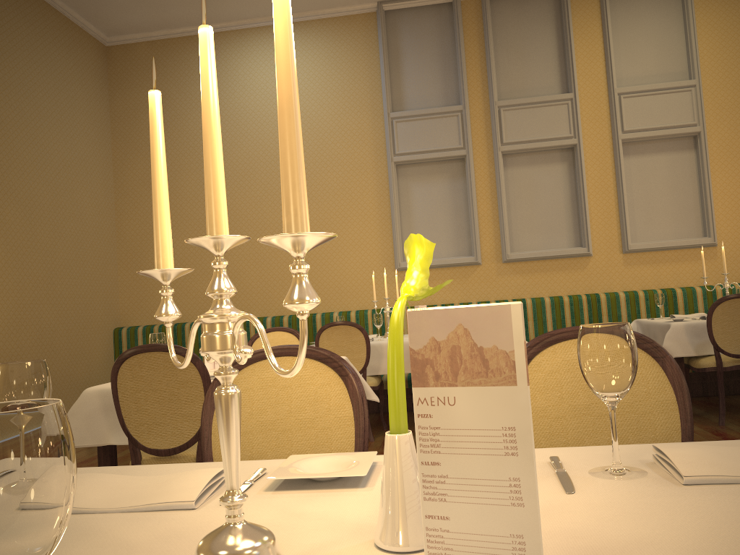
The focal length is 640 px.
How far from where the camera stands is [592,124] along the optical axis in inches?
274

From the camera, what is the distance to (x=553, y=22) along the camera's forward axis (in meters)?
7.13

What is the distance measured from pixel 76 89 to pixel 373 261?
3.77 metres

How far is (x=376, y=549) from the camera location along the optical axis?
739 mm

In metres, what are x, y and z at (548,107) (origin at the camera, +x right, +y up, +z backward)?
(1.95, 1.85, -6.98)

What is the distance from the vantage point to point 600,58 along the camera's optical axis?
22.9 ft

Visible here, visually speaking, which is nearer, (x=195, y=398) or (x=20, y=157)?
(x=195, y=398)

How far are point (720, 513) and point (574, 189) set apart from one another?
6.63m

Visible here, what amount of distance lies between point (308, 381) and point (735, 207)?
6.56m

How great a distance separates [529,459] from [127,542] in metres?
0.54

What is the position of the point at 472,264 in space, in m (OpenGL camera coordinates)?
(1.13, 0.14, -7.06)

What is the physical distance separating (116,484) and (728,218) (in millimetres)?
7144

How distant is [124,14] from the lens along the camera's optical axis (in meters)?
7.12

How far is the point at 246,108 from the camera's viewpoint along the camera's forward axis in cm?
747

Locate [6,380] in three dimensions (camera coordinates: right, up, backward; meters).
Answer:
(-0.61, -0.17, -1.08)

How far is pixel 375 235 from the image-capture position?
7.22m

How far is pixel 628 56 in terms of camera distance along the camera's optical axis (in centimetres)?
701

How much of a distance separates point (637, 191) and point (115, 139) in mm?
6018

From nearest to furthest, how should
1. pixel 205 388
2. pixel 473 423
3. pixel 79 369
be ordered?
pixel 473 423 < pixel 205 388 < pixel 79 369

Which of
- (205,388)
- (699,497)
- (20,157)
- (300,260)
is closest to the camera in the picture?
(300,260)

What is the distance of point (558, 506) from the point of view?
2.76 ft

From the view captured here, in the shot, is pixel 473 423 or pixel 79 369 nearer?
pixel 473 423

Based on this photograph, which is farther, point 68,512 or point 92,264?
point 92,264
